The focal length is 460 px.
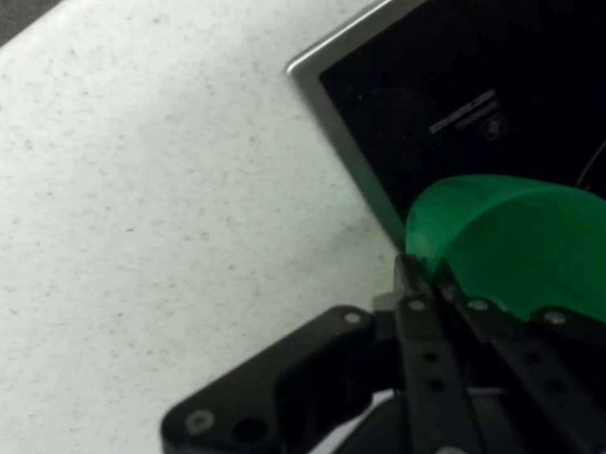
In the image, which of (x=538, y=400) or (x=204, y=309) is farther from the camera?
(x=204, y=309)

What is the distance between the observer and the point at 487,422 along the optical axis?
0.086m

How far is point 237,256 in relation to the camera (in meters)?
0.247

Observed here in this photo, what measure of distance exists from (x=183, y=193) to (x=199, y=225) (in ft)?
0.060

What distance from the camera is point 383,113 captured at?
215mm

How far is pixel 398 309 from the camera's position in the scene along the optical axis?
0.125 meters

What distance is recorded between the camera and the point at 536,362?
0.093 metres

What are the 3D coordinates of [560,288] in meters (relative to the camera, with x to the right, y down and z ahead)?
(0.107, 0.026, 0.187)

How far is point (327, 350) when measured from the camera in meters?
0.107

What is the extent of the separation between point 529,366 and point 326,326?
0.047 m

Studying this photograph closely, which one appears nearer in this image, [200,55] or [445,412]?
[445,412]

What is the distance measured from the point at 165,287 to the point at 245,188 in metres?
0.071

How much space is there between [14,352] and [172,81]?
0.172m

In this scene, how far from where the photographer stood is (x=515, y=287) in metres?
0.204

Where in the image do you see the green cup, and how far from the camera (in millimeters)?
[551, 251], 192 millimeters

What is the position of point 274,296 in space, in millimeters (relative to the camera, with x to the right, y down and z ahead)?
(-16, 39, 261)

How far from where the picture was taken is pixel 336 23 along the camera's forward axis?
199 millimetres

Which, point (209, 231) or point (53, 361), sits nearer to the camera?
point (209, 231)
